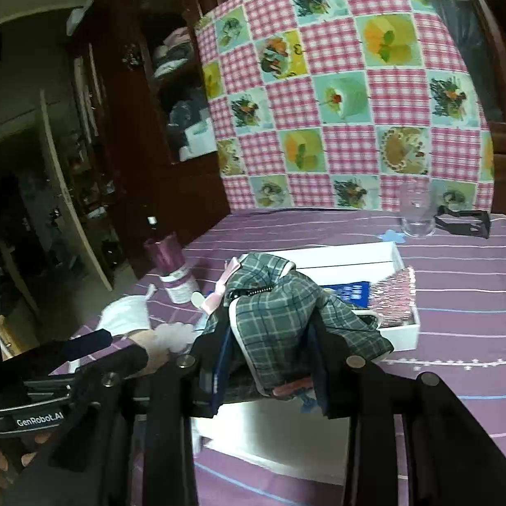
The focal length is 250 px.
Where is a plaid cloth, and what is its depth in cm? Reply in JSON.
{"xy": [272, 319], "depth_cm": 9.9}
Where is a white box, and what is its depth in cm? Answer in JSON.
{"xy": [368, 262], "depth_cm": 40.3}
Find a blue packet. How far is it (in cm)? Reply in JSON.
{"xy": [356, 291], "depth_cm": 30.6}
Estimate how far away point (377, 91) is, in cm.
40.1
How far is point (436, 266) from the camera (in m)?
0.343
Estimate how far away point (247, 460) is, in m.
0.162
